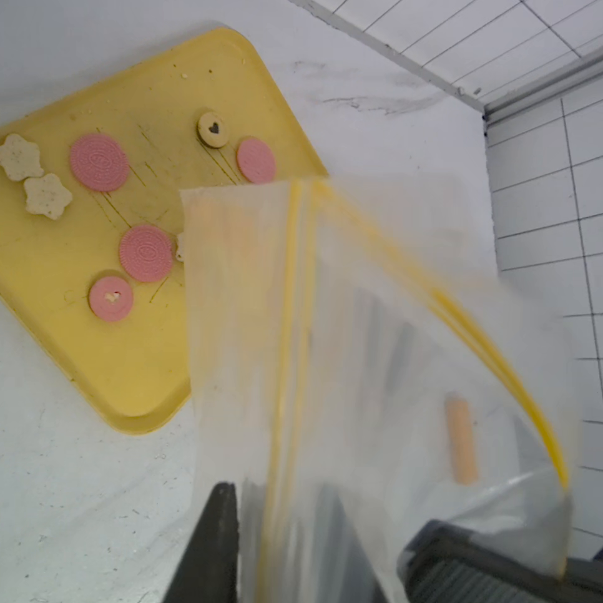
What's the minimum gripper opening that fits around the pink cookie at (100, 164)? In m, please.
Something like 0.040 m.
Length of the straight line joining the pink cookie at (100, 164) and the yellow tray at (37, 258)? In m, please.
It comes to 0.081 m.
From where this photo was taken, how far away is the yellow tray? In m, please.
It's roughly 0.288 m from the lens.
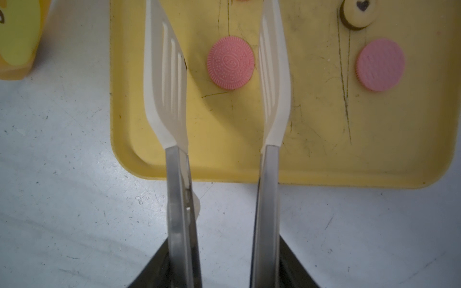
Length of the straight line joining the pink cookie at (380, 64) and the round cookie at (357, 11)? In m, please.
It comes to 0.049 m.
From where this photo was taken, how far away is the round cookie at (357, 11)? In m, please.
It's roughly 0.143 m from the lens.
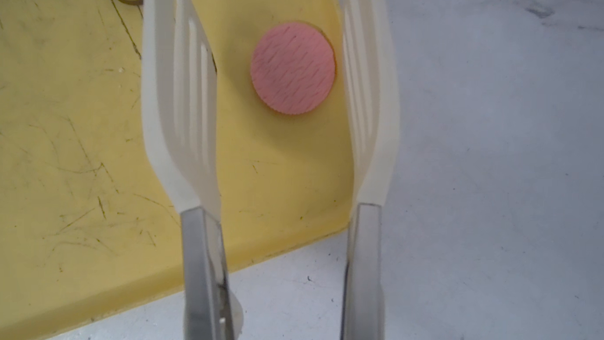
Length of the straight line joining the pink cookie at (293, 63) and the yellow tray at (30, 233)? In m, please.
It comes to 0.152 m.
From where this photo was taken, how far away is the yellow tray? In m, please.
It's roughly 0.145 m from the lens.
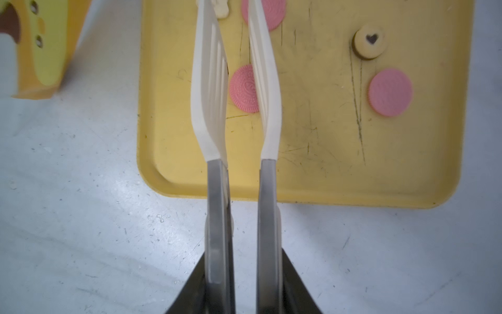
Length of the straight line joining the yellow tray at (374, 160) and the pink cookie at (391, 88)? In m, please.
It comes to 0.067 m.
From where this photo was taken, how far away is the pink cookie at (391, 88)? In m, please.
It's roughly 0.172 m from the lens.
